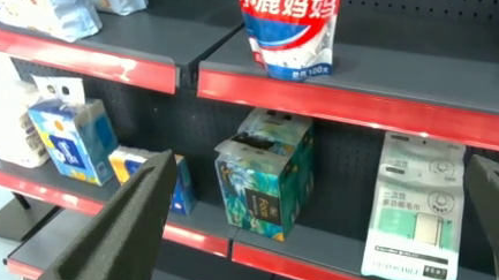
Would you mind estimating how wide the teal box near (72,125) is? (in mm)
149

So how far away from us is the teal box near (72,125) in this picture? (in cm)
76.8

